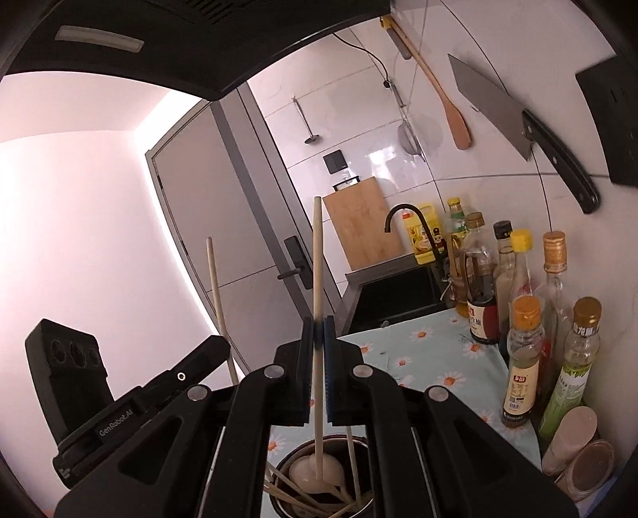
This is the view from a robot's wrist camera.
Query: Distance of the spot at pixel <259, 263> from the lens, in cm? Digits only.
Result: 132.5
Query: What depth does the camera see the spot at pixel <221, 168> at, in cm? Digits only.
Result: 121.0
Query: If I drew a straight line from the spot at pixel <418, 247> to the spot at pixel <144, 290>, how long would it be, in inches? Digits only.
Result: 59.2
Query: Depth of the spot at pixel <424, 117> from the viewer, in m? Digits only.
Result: 0.606
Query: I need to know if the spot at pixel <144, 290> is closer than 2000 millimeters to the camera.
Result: yes
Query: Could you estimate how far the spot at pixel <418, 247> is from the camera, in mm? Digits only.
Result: 973
